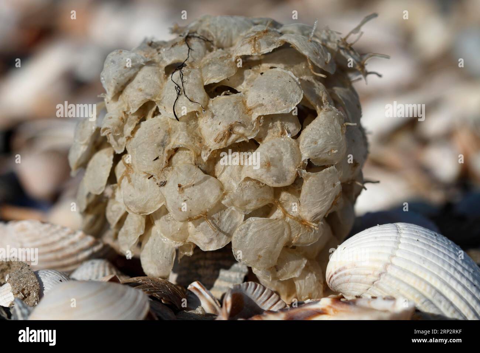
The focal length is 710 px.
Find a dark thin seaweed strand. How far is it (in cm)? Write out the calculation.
Pixel: (181, 71)
Edge pixels: (175, 117), (193, 32)
Span in the image = √((193 − 175)² + (117 − 32)²) = 87 px
Actual span ≈ 2.1 cm
Depth = focal length × actual span ÷ span in the image = 710 × 2.1 ÷ 87 = 17.1 cm
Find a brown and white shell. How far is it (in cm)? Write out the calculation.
Pixel: (249, 301)
Edge pixels: (222, 305), (279, 297)
Span in the image = √((279 − 222)² + (305 − 297)²) = 58 px
Actual span ≈ 1.4 cm
Depth = focal length × actual span ÷ span in the image = 710 × 1.4 ÷ 58 = 17.1 cm
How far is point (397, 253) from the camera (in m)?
0.160
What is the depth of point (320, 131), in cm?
16.8
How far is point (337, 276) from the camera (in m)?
0.166
